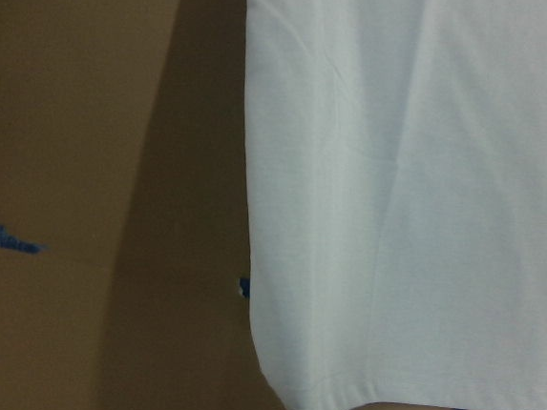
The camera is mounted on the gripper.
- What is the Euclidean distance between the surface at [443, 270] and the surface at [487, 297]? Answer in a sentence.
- The actual distance between the surface at [443, 270] and the surface at [487, 297] is close to 3.7 cm.
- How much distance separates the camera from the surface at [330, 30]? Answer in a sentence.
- The scene depth at the surface at [330, 30] is 24.9 cm.
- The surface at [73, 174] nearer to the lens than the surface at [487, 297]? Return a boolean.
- true
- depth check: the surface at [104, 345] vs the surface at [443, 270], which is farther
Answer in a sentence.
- As for the surface at [104, 345] and the surface at [443, 270], the farther away is the surface at [443, 270].
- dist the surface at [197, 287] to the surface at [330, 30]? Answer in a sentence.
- Measured in 3D, the distance from the surface at [197, 287] to the surface at [330, 30] is 16.0 cm.
